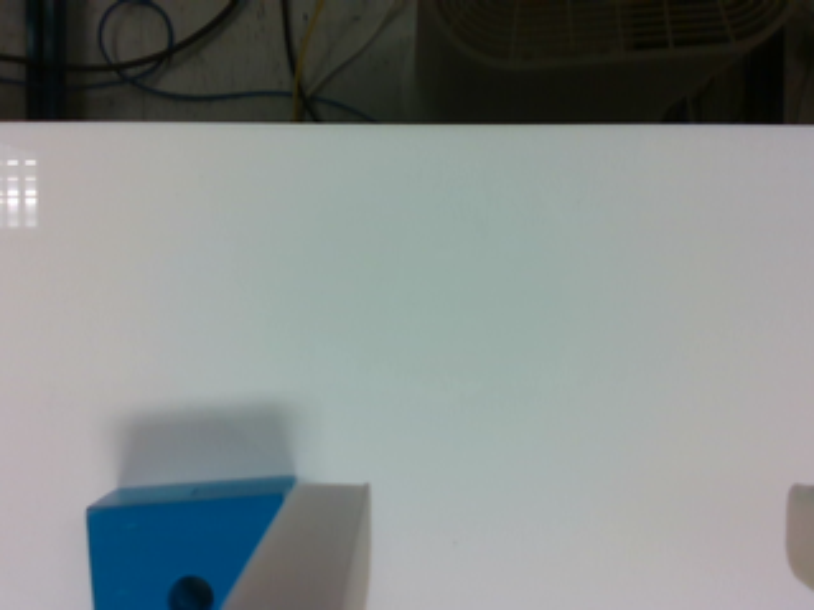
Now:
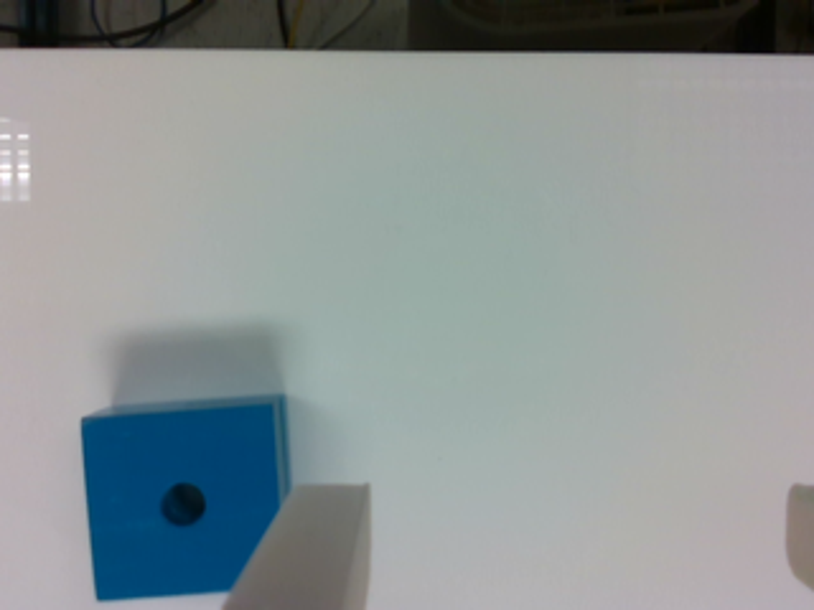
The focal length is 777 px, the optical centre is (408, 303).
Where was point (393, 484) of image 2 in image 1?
[406, 568]
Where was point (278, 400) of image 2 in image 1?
[288, 486]
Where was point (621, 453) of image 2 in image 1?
[642, 536]
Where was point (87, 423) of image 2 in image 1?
[93, 512]
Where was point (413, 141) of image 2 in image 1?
[425, 215]
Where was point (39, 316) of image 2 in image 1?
[44, 396]
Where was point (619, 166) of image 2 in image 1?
[636, 240]
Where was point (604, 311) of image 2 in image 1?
[622, 388]
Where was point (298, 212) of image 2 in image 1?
[309, 288]
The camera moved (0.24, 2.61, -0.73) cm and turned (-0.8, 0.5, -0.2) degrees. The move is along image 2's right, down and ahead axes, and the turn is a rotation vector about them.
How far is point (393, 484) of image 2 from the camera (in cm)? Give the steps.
Match in image 1: (406, 568)
Lens distortion: small
Without the rotation = (406, 568) rotated by (0.8, -0.5, 0.2) degrees = (398, 556)
Shift in y = 556 - 484 = 72 px
Pixels from centre = 556 - 303 = 253 px
Depth = (focal length * move down - pixels from centre * move ahead) / shift = (777 * 2.61 - 253 * (-0.73)) / 72 = (2027.97 - (-184.69)) / 72 = 2212.66 / 72 = 30.7 cm
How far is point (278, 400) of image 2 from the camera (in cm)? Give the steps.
Match in image 1: (288, 486)
Lens distortion: small
Without the rotation = (288, 486) rotated by (0.8, -0.5, 0.2) degrees = (281, 474)
Shift in y = 474 - 400 = 74 px
Pixels from centre = 474 - 303 = 171 px
Depth = (focal length * move down - pixels from centre * move ahead) / shift = (777 * 2.61 - 171 * (-0.73)) / 74 = (2027.97 - (-124.83)) / 74 = 2152.8 / 74 = 29.1 cm
